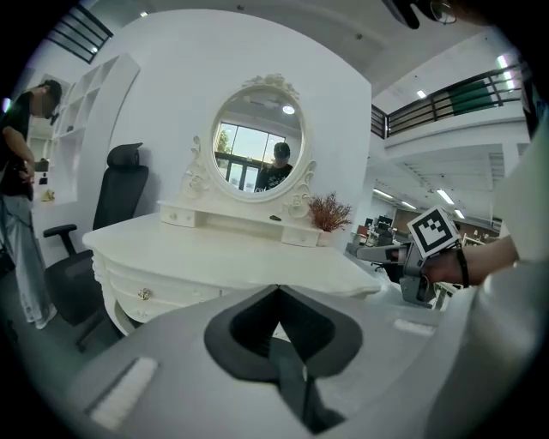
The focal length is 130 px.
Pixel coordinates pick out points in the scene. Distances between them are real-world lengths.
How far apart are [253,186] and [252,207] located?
0.107m

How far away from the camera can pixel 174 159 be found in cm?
57.1

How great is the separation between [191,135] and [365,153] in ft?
3.436

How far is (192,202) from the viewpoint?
0.562m

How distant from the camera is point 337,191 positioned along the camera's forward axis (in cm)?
70.5

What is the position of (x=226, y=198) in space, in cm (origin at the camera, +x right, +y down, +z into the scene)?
(-23.7, -10.4, 59.3)

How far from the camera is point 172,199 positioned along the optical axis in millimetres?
613

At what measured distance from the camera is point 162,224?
1.435 ft

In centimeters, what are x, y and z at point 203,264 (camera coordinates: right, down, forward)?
(-18.1, 11.1, 28.9)

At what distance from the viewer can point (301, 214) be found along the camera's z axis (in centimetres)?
66.5

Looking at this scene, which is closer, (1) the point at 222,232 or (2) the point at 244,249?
(2) the point at 244,249

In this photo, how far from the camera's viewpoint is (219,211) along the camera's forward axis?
1.716 ft

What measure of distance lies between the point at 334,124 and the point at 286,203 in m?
0.560

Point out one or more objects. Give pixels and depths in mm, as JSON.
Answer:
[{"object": "drawer", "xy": [176, 290], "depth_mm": 237}, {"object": "white dressing table", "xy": [249, 257], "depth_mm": 380}]

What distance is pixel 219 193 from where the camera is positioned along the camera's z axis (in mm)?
582

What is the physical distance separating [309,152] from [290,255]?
0.505 m

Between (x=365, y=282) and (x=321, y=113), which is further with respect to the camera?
(x=321, y=113)

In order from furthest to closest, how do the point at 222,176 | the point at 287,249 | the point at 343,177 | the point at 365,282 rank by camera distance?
the point at 343,177, the point at 222,176, the point at 287,249, the point at 365,282
